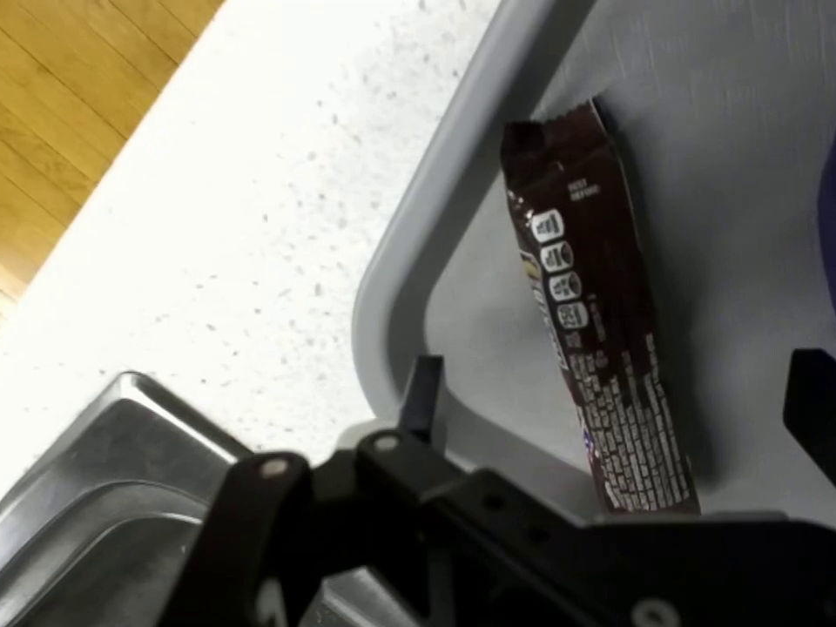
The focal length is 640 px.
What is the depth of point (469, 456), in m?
0.217
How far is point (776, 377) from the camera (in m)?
0.203
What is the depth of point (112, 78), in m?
1.078
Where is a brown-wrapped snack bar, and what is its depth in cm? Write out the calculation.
Position in the image: (599, 322)
Edges: (547, 329), (654, 304)
Apparent span = √((654 − 547)² + (329 − 304)²) = 110 px
Real span ≈ 3.0 cm
Distance from the camera = focal length × real span ÷ apparent span = 640 × 3.0 ÷ 110 = 17.5 cm
